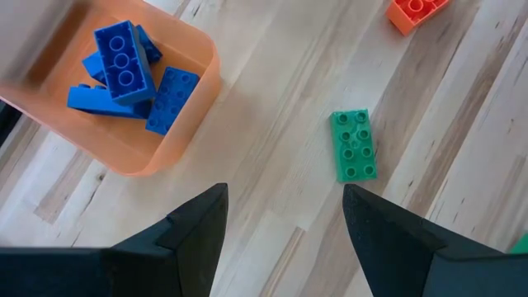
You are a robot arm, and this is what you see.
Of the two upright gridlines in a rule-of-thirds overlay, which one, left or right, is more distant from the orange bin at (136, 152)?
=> right
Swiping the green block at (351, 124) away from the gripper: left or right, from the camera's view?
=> right
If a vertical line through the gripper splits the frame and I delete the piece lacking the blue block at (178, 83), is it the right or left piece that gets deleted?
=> right
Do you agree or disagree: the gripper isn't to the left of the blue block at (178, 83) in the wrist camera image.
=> agree
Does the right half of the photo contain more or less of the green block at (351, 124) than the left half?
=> more
